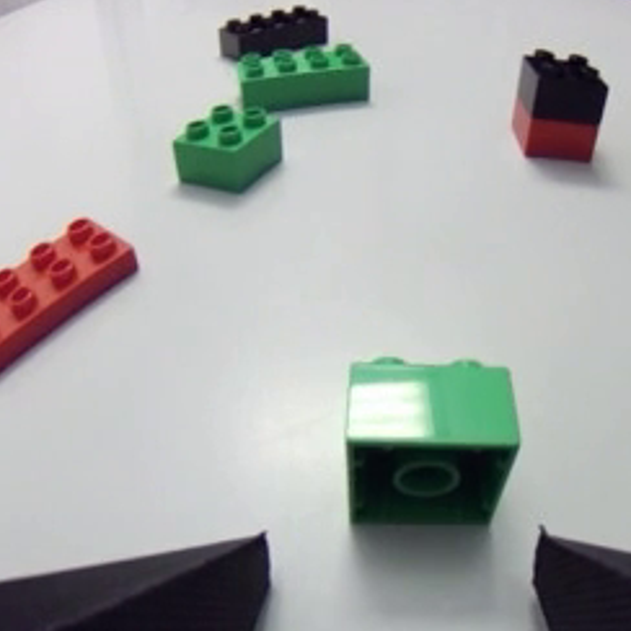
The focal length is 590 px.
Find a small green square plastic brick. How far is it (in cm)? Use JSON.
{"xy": [433, 438], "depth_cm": 10.4}
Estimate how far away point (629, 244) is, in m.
0.199
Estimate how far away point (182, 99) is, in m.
0.270
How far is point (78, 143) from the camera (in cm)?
24.0
